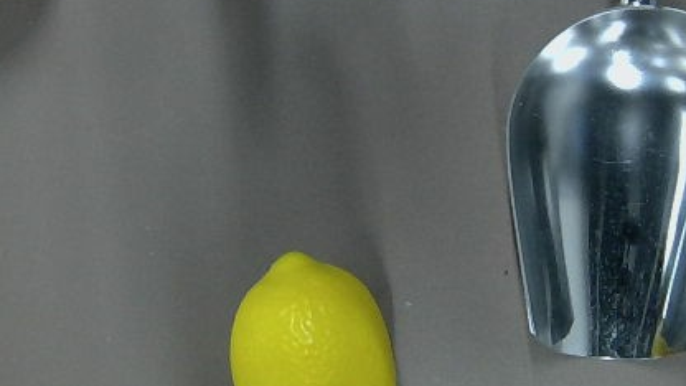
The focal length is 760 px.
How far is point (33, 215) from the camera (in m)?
0.367
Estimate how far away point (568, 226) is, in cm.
31.4
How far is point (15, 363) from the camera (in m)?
0.364
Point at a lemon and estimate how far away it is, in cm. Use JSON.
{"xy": [314, 370], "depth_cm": 28.4}
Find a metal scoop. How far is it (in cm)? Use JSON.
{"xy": [637, 126], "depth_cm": 30.1}
